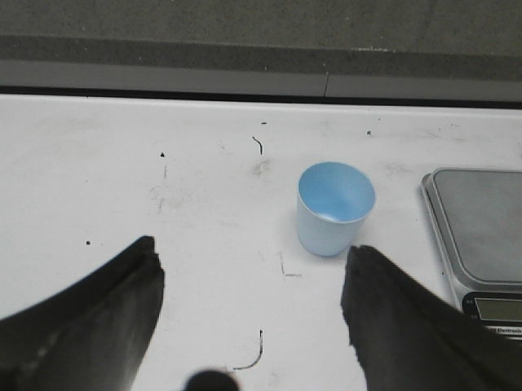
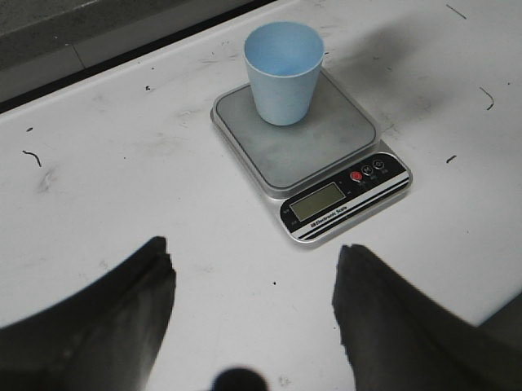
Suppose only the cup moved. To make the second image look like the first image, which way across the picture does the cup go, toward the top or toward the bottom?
toward the bottom

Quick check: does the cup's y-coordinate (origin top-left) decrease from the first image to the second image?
yes

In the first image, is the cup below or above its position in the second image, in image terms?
below

